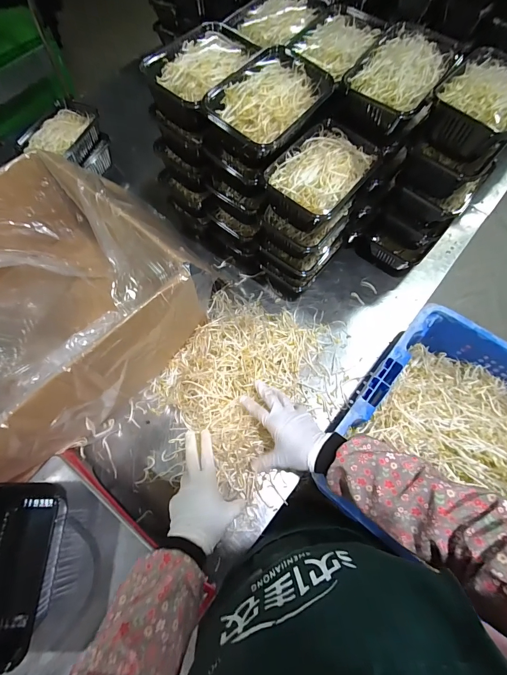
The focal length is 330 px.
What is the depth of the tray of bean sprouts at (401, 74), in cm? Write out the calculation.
Edges: (422, 27), (355, 127)
Actual span: about 18.8 cm
Span in pixels = sqrt((422 - 355)^2 + (127 - 27)^2) = 120 px
Distance from the camera = focal length * actual span / span in pixels = 330 * 18.8 / 120 = 51.7 cm
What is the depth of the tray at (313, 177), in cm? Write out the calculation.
Edges: (276, 213), (357, 135)
Actual span: about 17.6 cm
Span in pixels = sqrt((357 - 276)^2 + (213 - 135)^2) = 112 px
Distance from the camera = focal length * actual span / span in pixels = 330 * 17.6 / 112 = 51.9 cm
